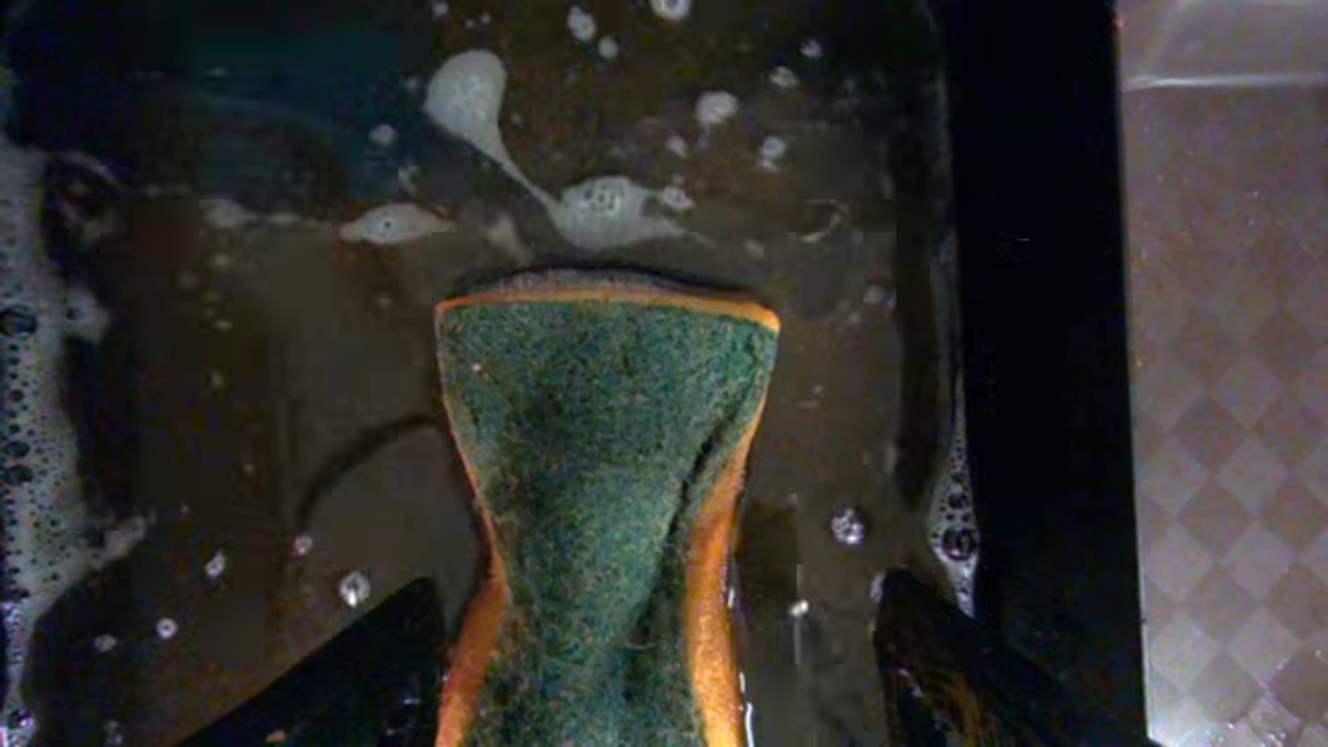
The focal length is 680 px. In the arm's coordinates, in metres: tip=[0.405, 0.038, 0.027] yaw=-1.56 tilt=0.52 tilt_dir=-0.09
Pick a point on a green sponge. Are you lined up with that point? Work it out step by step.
Green sponge: pixel (606, 372)
Spot straight below the gripper: (659, 613)
Error right in the image ≈ -0.008 m
Error up in the image ≈ 0.034 m
Image right, in the arm's axes = (cos(yaw), sin(yaw)) = (cos(-1.56), sin(-1.56)) = (0.011, -1.000)
Image up, in the arm's axes = (-sin(yaw), cos(yaw)) = (1.000, 0.011)
Move = error right × image right + error up × image up = -0.008 × (0.011, -1.000) + 0.034 × (1.000, 0.011) = (0.034, 0.008) m
Target = tip + move = (0.405, 0.038) + (0.034, 0.008) = (0.439, 0.046) m
Length of the move = √(0.034² + 0.008²) = 0.035 m
Lined up (within 0.02 m)? 0.035 ≥ 0.02, so no
